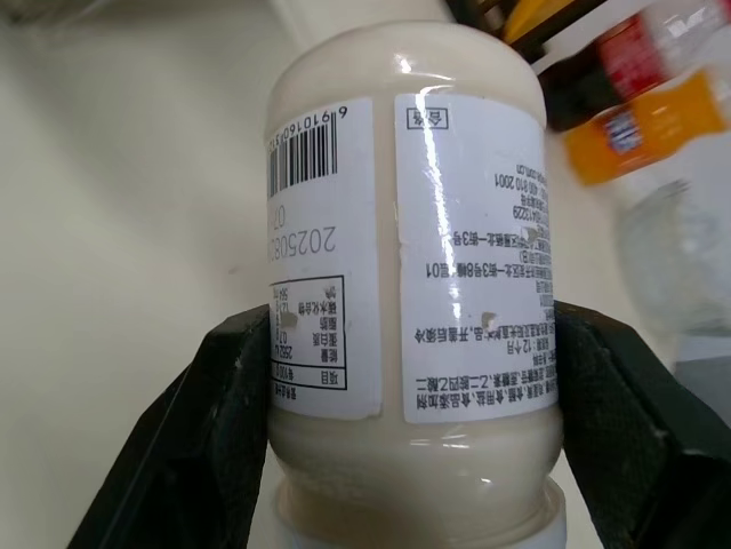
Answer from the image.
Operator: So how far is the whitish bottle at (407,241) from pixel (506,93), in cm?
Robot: 3.3 cm
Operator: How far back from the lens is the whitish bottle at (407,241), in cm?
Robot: 6.8 cm
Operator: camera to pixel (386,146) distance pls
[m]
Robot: 0.071 m
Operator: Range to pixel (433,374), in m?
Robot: 0.066 m
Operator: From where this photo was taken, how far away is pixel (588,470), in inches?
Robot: 2.9 in
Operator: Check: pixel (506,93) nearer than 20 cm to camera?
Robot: yes
